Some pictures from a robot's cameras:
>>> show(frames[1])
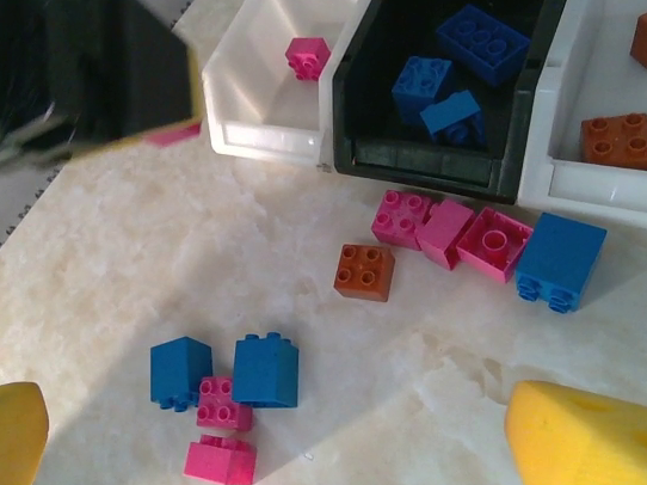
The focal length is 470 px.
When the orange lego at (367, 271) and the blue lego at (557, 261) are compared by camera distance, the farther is the orange lego.
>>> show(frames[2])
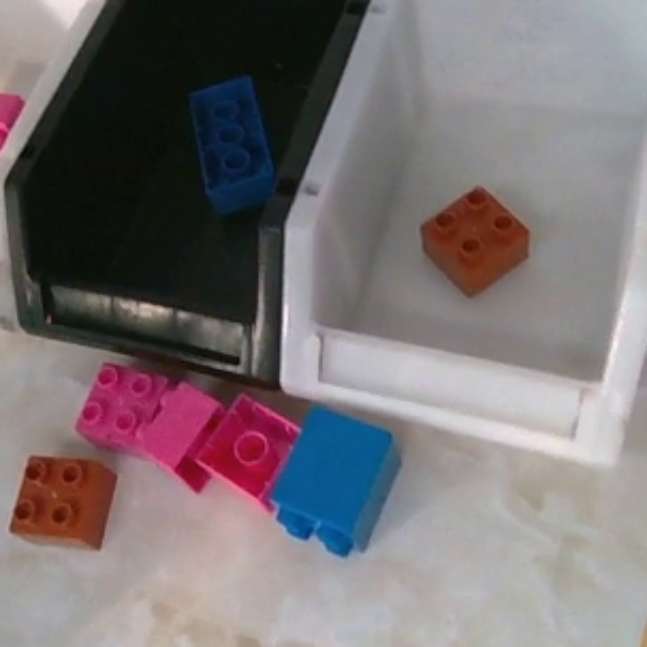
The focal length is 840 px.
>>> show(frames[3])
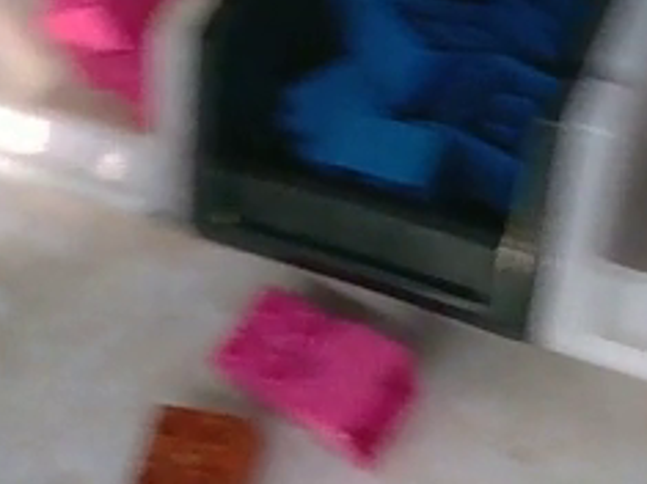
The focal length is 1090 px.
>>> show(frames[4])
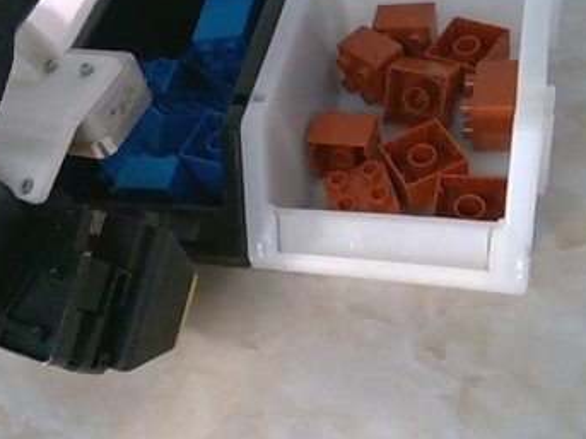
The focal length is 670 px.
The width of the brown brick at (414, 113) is 37 millimetres.
